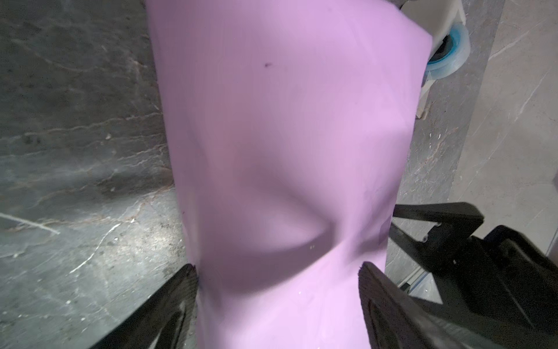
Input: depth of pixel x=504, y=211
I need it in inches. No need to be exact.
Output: Roughly 19 in from the viewpoint.
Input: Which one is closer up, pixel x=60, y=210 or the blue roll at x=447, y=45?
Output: Looks like pixel x=60, y=210.
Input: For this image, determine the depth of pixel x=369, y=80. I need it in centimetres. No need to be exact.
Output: Around 8 cm.
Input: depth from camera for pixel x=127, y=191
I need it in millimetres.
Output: Roughly 114 mm.
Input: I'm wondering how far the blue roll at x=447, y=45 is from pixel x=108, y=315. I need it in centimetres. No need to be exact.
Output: Just about 35 cm.
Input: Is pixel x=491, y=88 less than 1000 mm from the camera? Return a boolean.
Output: True
